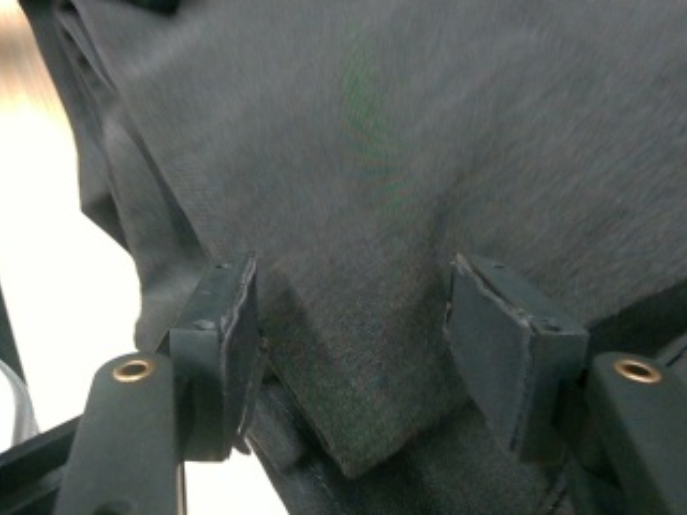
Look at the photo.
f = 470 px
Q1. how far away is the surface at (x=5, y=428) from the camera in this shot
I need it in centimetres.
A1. 17.5 centimetres from the camera.

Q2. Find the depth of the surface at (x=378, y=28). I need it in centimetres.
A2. The camera is 15.4 centimetres from the surface at (x=378, y=28).

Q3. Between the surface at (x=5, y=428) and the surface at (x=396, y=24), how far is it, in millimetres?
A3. About 210 millimetres apart.

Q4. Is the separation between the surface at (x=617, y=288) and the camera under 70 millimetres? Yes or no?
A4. No

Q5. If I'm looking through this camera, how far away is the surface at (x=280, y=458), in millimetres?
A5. The camera is 99 millimetres from the surface at (x=280, y=458).

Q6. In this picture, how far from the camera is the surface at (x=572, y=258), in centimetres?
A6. 10.9 centimetres, roughly.

